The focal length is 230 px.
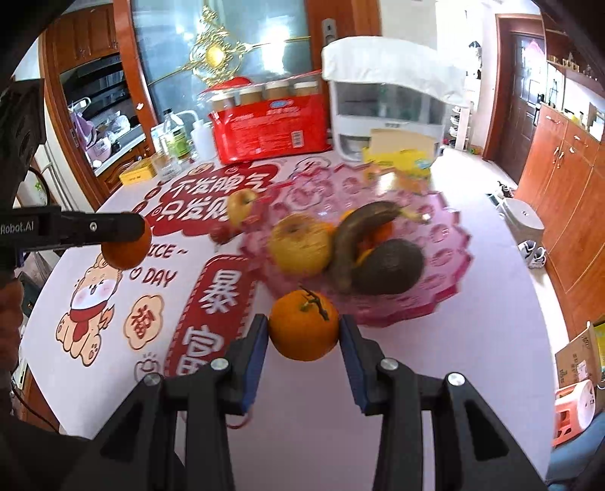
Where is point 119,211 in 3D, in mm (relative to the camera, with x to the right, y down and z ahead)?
(-544, -145, 513)

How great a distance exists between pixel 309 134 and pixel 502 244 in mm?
484

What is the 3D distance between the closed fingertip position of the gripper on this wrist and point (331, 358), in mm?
120

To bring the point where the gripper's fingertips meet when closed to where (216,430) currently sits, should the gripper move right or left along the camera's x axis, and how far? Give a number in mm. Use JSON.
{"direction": "left", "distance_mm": 25}

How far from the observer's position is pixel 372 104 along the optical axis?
1.248 ft

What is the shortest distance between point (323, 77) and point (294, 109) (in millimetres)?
141

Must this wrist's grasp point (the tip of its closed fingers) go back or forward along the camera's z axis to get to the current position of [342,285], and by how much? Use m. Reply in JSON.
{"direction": "forward", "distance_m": 0.112}

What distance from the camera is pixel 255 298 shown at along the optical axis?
0.285 metres

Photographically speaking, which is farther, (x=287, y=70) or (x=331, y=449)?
(x=287, y=70)

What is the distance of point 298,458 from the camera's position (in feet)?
0.517

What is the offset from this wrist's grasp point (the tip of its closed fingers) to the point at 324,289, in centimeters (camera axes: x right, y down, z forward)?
(2.2, -0.6, 11.7)

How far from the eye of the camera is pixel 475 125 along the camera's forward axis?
2.003 meters

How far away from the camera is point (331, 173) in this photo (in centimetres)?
35.0

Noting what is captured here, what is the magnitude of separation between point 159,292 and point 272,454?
0.900 ft

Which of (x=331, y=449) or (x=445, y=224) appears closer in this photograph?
(x=331, y=449)

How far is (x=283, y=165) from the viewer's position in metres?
0.518

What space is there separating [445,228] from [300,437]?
293 millimetres

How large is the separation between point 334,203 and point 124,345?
39.0cm

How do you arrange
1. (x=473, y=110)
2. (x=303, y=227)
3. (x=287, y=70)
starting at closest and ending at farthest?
(x=303, y=227) < (x=287, y=70) < (x=473, y=110)

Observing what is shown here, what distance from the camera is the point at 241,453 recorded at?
0.532 feet

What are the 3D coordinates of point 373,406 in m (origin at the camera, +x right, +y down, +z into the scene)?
(0.024, 0.050, 0.065)

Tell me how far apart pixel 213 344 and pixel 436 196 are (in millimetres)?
354

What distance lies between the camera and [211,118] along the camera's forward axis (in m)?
0.468

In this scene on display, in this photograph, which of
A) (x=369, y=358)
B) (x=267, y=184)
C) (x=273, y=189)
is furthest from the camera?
(x=267, y=184)

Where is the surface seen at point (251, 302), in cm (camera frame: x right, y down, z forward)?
(-6.4, 5.3, 28.1)

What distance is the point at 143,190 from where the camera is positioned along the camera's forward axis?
568mm

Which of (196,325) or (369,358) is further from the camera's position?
(196,325)
